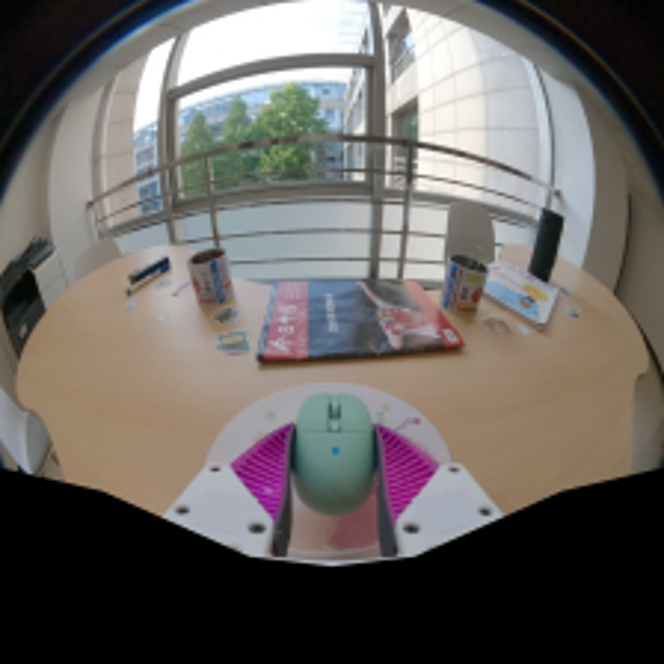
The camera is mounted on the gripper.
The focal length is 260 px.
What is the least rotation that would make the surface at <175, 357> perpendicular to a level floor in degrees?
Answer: 90 degrees
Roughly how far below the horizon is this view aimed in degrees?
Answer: 38 degrees
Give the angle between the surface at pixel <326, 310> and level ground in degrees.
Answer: 1 degree
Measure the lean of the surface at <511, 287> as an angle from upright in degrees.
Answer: 90 degrees
